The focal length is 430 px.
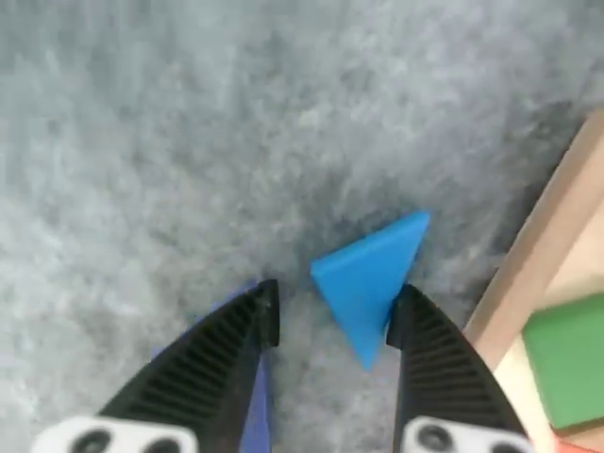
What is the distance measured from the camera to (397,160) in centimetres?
11.6

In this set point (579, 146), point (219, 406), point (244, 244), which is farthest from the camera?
point (244, 244)

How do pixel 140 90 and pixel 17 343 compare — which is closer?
pixel 140 90

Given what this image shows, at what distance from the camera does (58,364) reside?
15.5cm

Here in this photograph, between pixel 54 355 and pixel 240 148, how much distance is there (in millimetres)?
104

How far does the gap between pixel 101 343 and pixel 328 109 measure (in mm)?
110

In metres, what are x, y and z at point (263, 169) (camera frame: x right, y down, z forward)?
(-0.009, -0.015, 0.121)

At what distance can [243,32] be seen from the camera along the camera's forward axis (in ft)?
0.358

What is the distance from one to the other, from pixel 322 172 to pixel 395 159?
0.020 metres

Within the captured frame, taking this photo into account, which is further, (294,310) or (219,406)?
(294,310)

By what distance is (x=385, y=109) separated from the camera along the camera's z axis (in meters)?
0.112

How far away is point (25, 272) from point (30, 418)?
0.215 ft

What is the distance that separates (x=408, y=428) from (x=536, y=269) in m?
0.059

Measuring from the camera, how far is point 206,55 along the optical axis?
0.112 m

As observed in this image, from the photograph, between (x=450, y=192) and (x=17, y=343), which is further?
(x=17, y=343)

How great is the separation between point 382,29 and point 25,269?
132 mm

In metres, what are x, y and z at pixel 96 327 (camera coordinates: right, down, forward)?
(-0.069, 0.036, 0.147)

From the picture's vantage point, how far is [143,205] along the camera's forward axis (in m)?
0.129

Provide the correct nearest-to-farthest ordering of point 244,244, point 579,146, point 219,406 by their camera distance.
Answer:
point 219,406
point 579,146
point 244,244

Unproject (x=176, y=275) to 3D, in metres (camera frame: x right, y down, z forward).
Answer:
(-0.038, 0.017, 0.136)

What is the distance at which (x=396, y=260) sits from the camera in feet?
0.385

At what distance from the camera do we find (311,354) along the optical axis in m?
0.141

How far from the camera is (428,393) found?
0.086 metres
